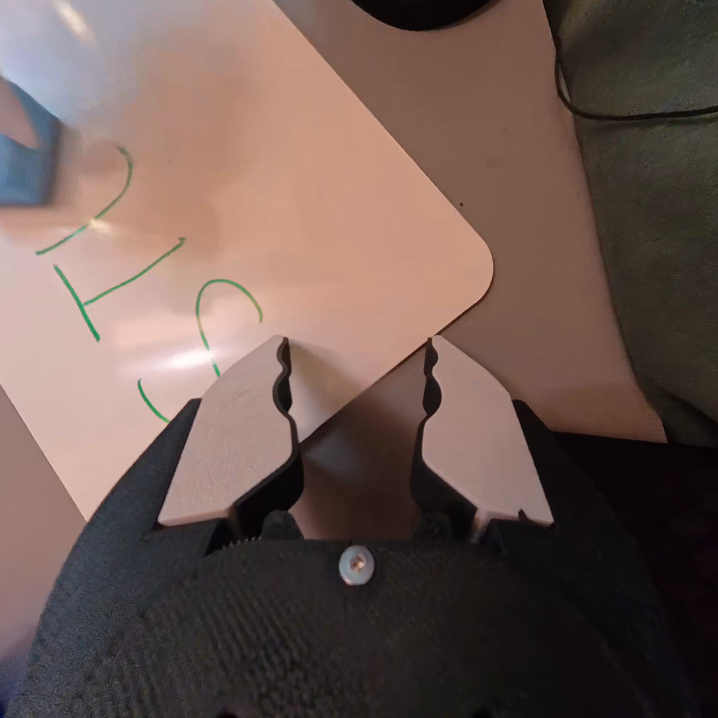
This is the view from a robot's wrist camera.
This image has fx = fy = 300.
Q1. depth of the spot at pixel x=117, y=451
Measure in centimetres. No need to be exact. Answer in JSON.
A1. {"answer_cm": 15}

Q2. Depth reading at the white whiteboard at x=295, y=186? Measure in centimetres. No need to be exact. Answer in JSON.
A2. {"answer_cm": 15}

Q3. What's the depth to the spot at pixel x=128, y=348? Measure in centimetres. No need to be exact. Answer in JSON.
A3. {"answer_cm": 15}

